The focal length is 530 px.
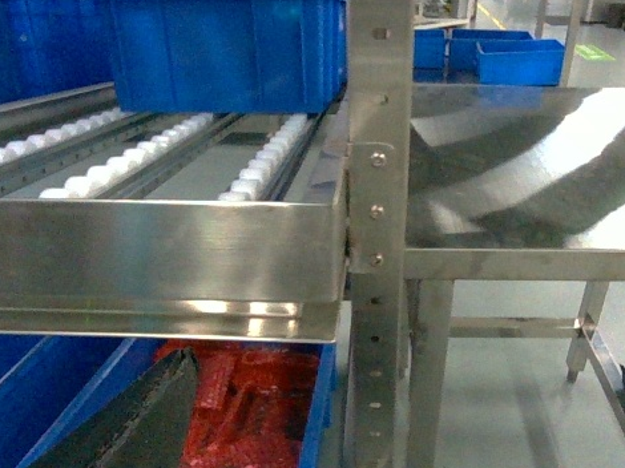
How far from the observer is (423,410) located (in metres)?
0.66

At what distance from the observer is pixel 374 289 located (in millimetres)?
504

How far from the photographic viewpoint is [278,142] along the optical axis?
0.61 metres

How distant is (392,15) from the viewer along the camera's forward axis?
379 millimetres

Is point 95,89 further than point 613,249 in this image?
Yes

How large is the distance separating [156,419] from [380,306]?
44.4 cm

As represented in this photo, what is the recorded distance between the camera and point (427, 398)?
646 mm

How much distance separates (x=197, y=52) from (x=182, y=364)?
75.5 centimetres

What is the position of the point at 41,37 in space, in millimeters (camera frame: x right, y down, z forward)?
(-424, -309, 884)

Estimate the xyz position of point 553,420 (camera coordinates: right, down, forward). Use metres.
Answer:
(0.596, 0.463, 1.266)

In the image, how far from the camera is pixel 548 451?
119.0cm

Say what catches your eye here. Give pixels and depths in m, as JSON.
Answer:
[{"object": "small steel table", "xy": [591, 178], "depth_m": 0.658}]

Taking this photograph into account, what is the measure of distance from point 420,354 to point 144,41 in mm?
578

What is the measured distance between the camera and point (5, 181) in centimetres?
59.3

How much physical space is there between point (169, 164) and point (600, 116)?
0.70m

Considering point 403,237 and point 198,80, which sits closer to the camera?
point 403,237

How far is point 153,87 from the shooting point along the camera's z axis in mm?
814

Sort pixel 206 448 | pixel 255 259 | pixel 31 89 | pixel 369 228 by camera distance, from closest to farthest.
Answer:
pixel 255 259
pixel 369 228
pixel 206 448
pixel 31 89
